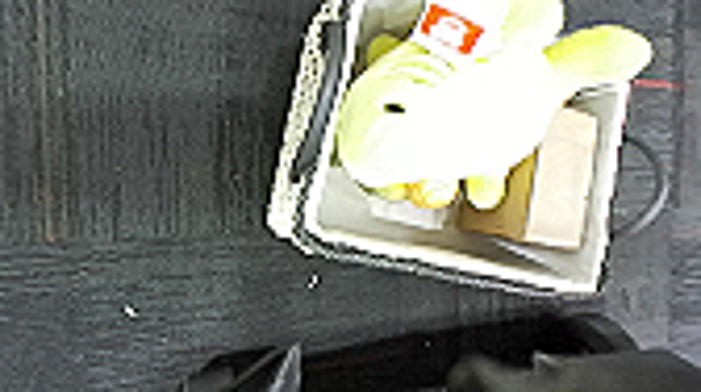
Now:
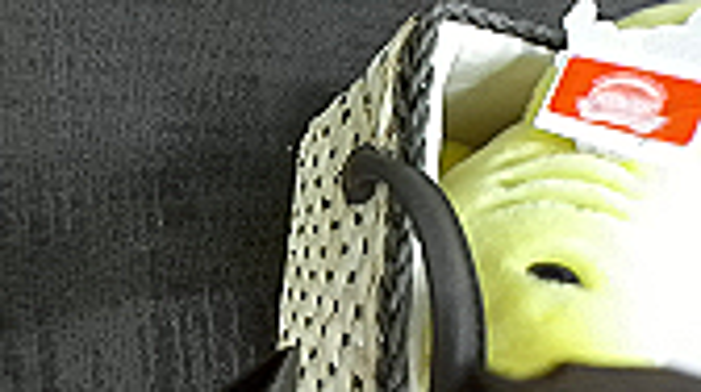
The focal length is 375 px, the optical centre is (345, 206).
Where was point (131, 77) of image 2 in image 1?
out of view
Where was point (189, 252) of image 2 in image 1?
[238, 85]
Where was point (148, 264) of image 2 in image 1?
[215, 87]
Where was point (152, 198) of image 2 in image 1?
[220, 50]
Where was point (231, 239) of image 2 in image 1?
[262, 83]
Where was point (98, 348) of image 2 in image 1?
[187, 126]
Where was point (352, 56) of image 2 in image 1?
out of view
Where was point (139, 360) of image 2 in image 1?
[207, 138]
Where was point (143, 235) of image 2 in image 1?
[214, 71]
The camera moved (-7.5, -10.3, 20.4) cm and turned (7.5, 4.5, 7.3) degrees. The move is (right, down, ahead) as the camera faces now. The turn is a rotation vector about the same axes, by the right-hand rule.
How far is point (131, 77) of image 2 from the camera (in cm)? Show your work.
Same point in image 1: out of view, so can't triangulate
Estimated depth ≈ 26.7 cm
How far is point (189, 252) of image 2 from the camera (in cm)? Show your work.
Same point in image 1: (238, 85)
Lens distortion: small
Without the rotation = (238, 85) rotated by (-7.5, -4.5, -7.3) degrees = (198, 151)
Parallax in y = 151 - 252 = -101 px
Pixels from centre = 151 - 206 = -55 px
Depth = (focal length · move down - pixels from centre · move ahead) / parallax = (375 · (-10.3) - (-55) · 20.4) / (-101) = (-3862.5 - (-1122)) / (-101) = -2740.5 / (-101) = 27.1 cm
